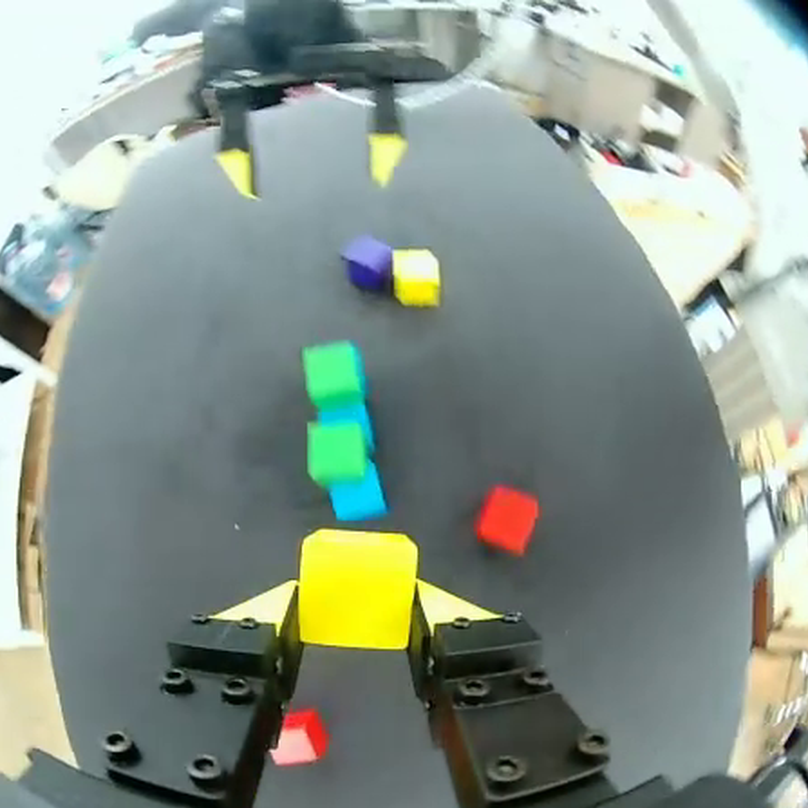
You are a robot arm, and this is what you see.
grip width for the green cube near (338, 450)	3 centimeters
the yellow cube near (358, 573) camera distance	10 centimeters
